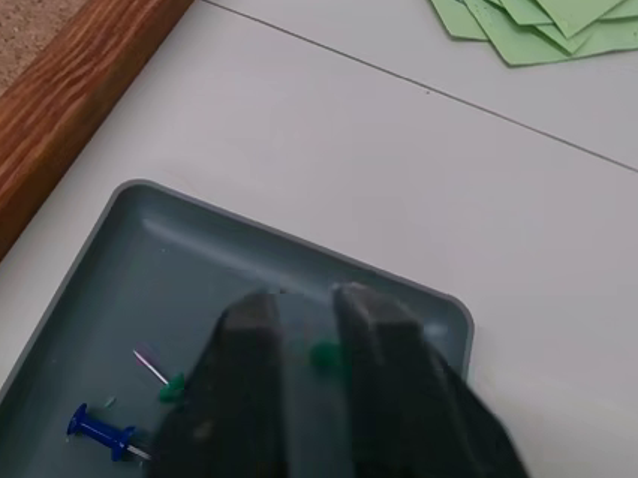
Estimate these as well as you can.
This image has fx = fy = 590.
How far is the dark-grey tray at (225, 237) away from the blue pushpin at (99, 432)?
About 0.05 m, straight-line.
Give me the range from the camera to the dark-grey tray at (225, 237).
I'd say 0.14 m.
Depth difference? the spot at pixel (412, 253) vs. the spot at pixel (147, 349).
0.04 m more distance.
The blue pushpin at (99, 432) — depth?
Depth: 0.11 m.
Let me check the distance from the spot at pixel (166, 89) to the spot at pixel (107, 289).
Estimated: 0.07 m.
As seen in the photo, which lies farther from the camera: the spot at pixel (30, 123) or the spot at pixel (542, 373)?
The spot at pixel (542, 373) is farther.
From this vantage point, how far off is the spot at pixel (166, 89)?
0.17 m from the camera.
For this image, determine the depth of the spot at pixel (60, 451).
Maybe 0.11 m.
